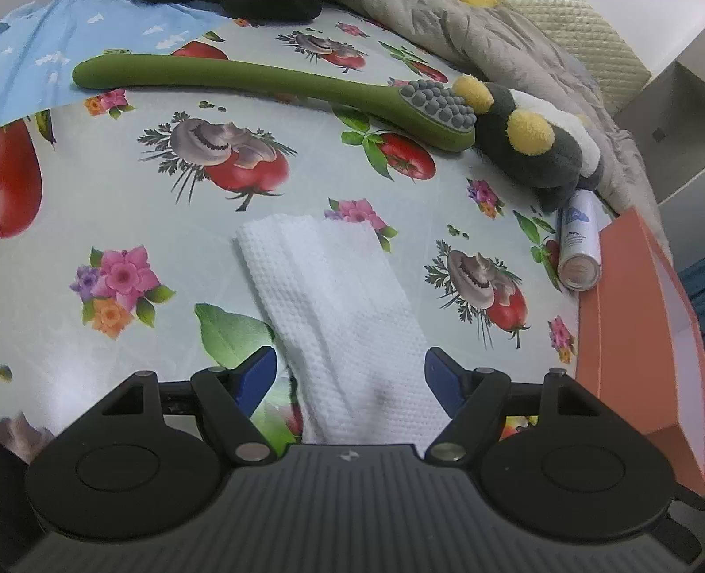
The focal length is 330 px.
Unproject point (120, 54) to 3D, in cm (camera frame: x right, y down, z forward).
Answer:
(-21.6, -21.3, 19.1)

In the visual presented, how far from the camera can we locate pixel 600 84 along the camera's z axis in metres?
1.240

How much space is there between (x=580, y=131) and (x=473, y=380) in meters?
0.503

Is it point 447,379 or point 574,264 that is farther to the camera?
point 574,264

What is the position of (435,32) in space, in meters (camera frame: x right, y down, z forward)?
(0.161, -0.490, 0.488)

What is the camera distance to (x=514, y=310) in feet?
0.954

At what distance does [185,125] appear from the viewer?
224mm

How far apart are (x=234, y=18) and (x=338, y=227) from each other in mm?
369

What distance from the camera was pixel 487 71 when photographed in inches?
20.44

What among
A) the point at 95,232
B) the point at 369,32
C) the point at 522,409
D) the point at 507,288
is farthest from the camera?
the point at 369,32

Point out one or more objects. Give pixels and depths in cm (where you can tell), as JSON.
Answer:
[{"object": "white spray can", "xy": [578, 246], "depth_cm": 33.5}, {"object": "blue cloth", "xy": [64, 47]}, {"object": "white waffle-textured cloth", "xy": [339, 317], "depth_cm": 20.1}, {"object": "green long-handled massage brush", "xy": [263, 82], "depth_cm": 26.2}, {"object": "orange box", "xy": [626, 326], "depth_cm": 26.3}, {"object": "grey blanket", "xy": [507, 47], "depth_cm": 50.9}]

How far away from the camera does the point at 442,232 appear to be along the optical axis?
29.2 centimetres

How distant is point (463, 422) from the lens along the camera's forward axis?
70 millimetres

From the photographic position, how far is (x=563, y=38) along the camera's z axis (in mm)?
1142

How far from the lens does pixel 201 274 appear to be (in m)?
0.184

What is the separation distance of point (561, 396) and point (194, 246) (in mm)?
201

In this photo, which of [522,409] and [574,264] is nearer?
[522,409]

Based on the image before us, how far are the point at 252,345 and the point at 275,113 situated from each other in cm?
21.5
